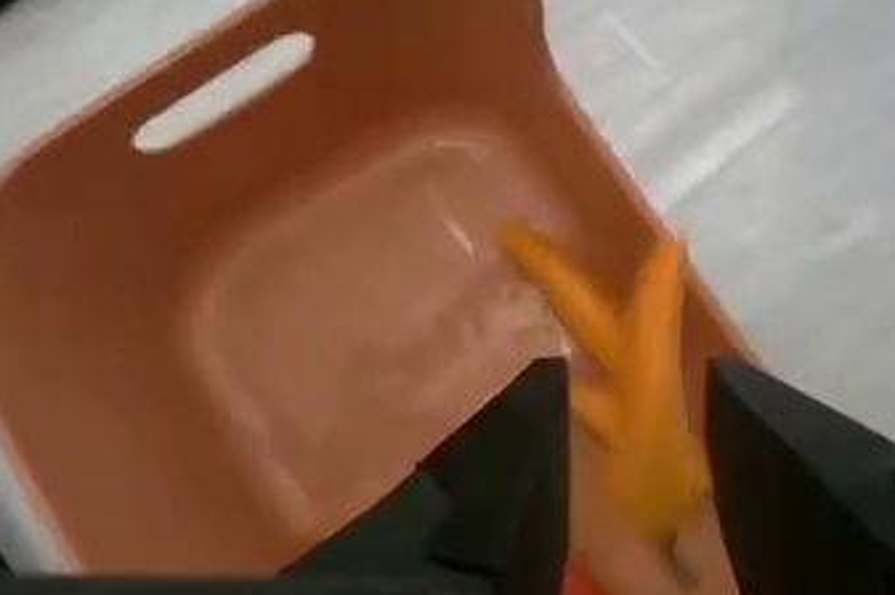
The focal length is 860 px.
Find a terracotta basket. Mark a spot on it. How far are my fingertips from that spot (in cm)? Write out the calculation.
Where the fingertips would meet: at (636, 412), depth ≈ 11.0 cm
Terracotta basket: at (245, 314), depth ≈ 25.2 cm
Ahead = object depth − fingertip depth = 25.2 − 11.0 = 14.2 cm
Right of the fingertips ≈ -10.1 cm
Down from the fingertips ≈ -0.4 cm
Distance = √(ahead² + right² + down²) = √(14.2² + (-10.1)² + (-0.4)²) = 17.4 cm
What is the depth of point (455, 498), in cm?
6.9
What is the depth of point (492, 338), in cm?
25.1
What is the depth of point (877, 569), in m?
0.061
